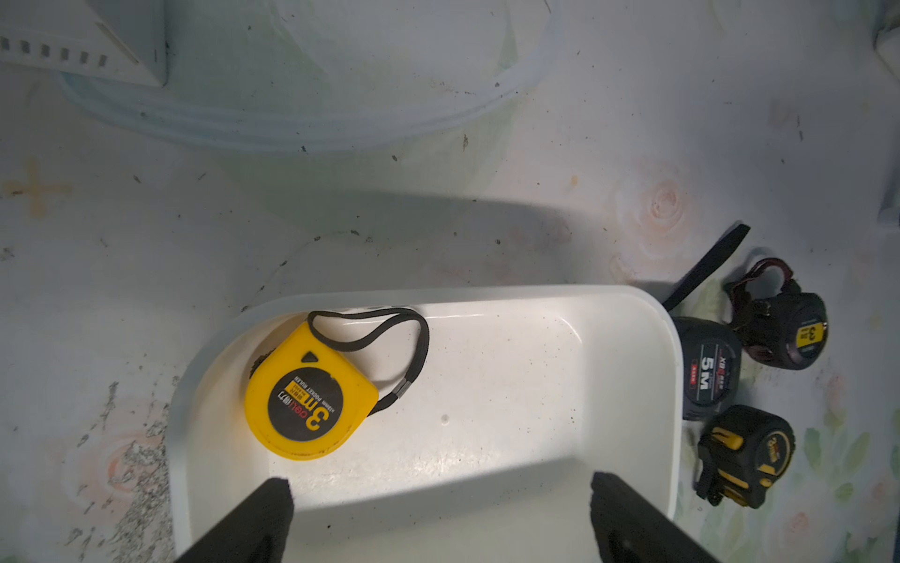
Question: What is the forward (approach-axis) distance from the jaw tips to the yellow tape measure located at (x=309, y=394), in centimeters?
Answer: 5.8 cm from the fingertips.

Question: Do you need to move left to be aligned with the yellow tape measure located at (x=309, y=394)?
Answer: Yes.

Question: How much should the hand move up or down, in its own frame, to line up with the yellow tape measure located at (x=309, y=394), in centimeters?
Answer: Shift 2.1 cm down.

